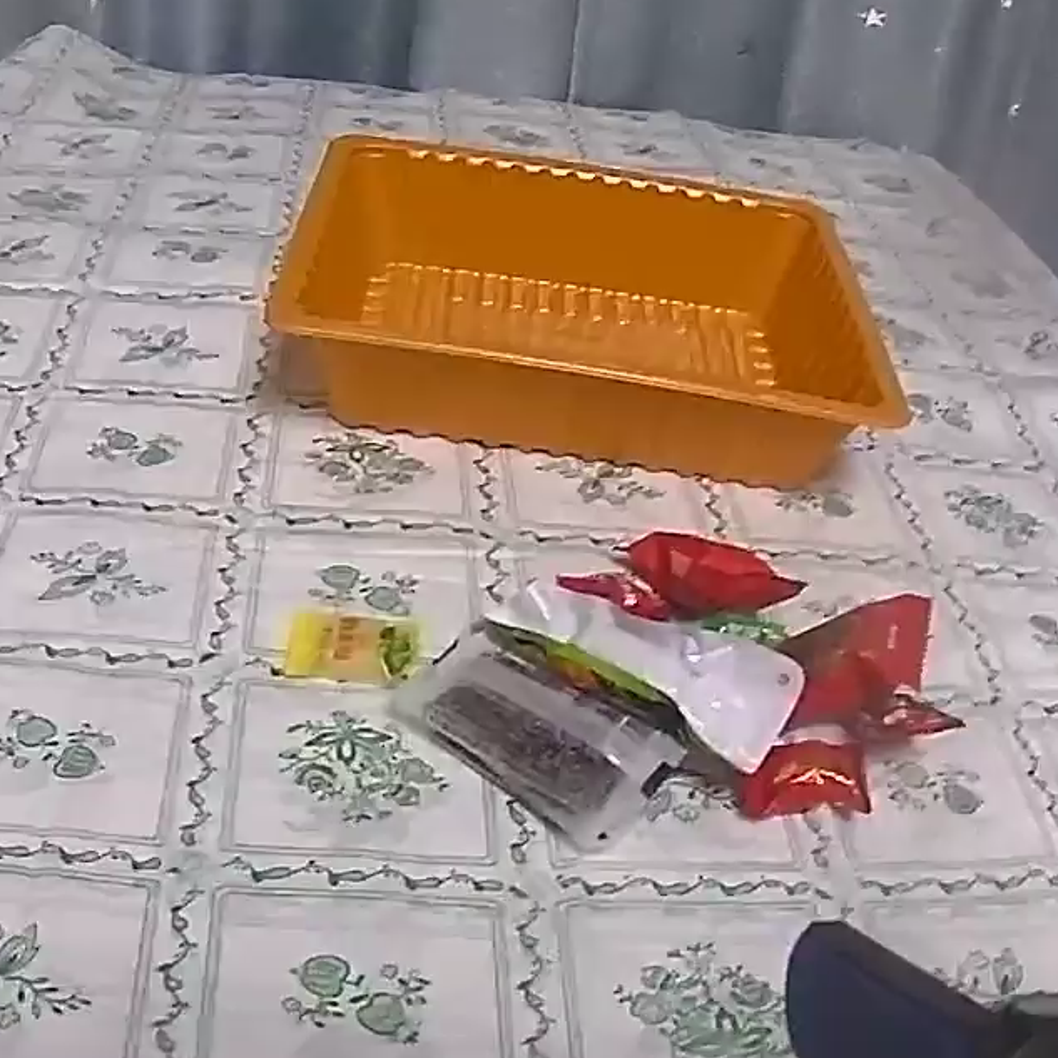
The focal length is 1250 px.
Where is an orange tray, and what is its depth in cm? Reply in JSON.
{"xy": [557, 306], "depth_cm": 64.5}
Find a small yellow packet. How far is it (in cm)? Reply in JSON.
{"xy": [325, 645], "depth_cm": 43.8}
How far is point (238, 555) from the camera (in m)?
0.477
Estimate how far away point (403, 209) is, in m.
0.642
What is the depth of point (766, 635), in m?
0.446
